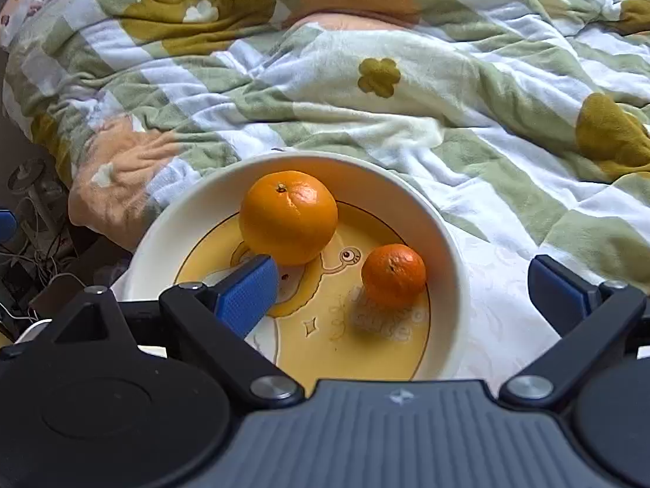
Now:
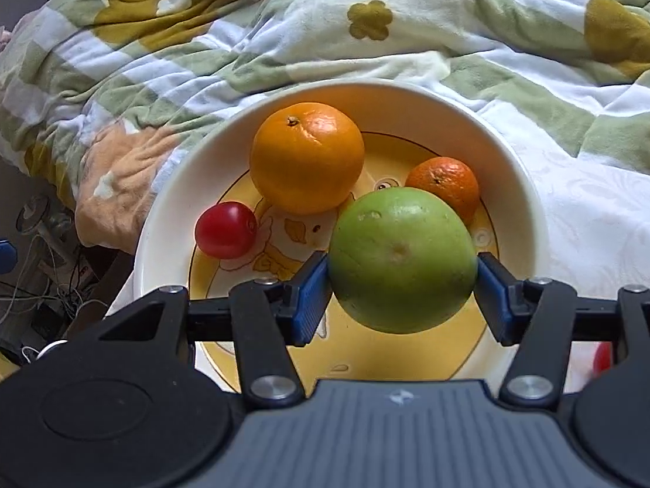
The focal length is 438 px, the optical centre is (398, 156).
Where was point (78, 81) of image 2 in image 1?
[96, 66]
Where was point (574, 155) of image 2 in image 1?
[538, 243]
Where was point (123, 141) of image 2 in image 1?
[128, 136]
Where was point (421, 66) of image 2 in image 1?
[416, 131]
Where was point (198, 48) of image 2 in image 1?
[215, 64]
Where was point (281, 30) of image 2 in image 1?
[295, 67]
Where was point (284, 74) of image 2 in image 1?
[290, 110]
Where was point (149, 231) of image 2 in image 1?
[144, 248]
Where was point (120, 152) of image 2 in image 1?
[124, 146]
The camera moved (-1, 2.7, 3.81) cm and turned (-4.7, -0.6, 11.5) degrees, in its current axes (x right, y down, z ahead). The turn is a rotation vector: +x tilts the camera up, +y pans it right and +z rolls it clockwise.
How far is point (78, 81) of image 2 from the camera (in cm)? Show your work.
Same point in image 1: (96, 66)
Lens distortion: too large to triangulate
Depth ~ 61.6 cm
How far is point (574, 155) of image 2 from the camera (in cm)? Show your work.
Same point in image 1: (538, 243)
Lens distortion: too large to triangulate
Depth ~ 42.5 cm
